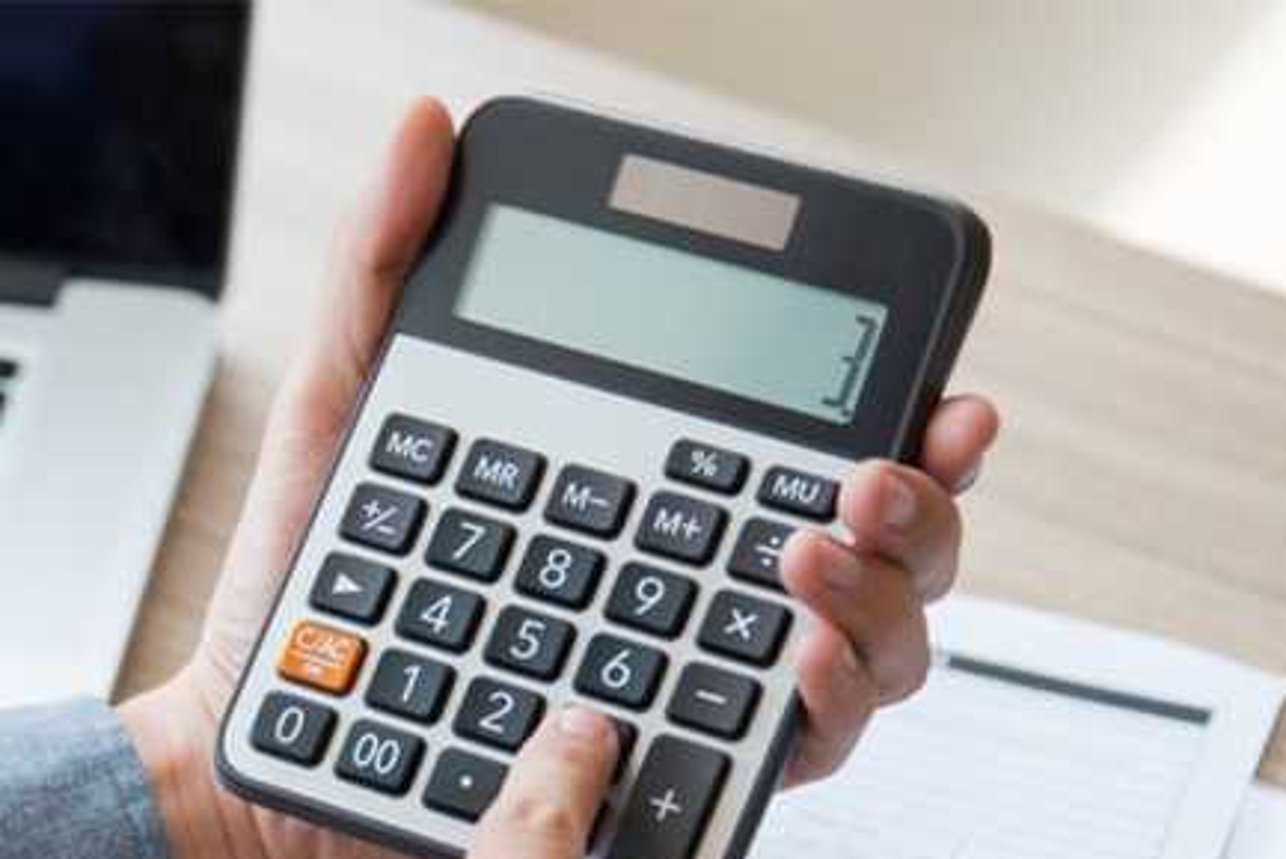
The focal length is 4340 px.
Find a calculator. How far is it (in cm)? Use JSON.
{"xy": [598, 491], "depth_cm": 82.9}
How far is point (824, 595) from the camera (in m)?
0.799
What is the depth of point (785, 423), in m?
0.825
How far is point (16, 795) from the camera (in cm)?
84.3
